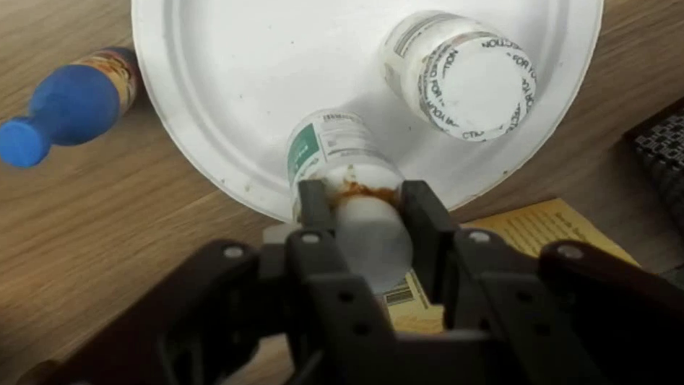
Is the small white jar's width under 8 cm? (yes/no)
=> Yes
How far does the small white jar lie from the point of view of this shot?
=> 19.0 cm
